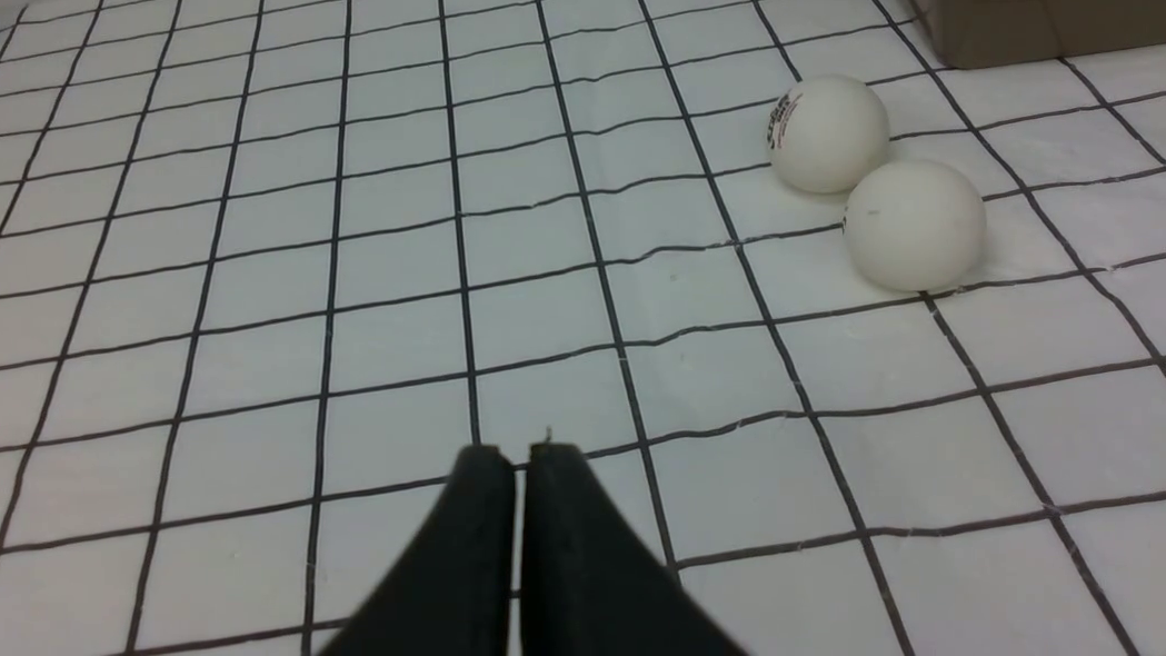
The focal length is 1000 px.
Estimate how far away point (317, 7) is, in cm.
52.9
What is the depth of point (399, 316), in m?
0.355
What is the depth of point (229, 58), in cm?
50.2
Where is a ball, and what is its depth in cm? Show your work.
Pixel: (830, 115)
Endpoints: (768, 134), (888, 134)
Span in the image = 888 - 768 = 120 px
Real span ≈ 4.0 cm
Distance = focal length * real span / span in the image = 1000 * 4.0 / 120 = 33.3 cm
